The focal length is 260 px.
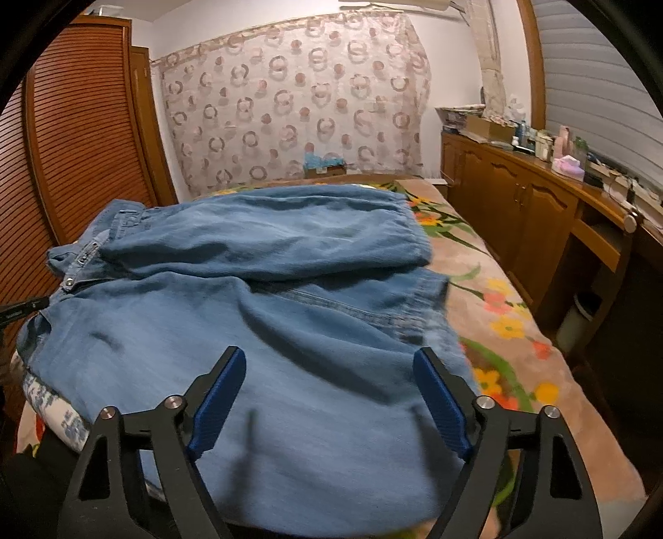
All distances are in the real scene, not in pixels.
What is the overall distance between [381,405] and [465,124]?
75.43 inches

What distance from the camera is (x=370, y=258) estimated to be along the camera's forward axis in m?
0.244

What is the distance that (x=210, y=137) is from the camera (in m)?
1.795

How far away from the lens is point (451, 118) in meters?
1.509

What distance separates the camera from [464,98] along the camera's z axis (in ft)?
4.751

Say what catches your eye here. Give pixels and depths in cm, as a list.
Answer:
- pants [265, 314]: 19.5 cm

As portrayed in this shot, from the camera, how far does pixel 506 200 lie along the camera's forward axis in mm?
1061

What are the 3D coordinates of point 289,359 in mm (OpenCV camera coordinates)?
(-26, 50, 172)

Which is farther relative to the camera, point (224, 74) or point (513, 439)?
point (224, 74)

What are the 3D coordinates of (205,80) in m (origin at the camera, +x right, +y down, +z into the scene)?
(-0.997, -1.679, 1.481)

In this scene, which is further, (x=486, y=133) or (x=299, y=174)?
(x=299, y=174)

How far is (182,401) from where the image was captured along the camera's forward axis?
0.236ft

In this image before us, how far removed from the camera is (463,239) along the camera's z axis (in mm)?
729

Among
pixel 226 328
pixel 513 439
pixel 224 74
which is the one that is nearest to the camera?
pixel 513 439

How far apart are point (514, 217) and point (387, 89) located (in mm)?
1302

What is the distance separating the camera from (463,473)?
4.9cm

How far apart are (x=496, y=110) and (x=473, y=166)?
0.508 metres

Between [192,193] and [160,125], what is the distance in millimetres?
759
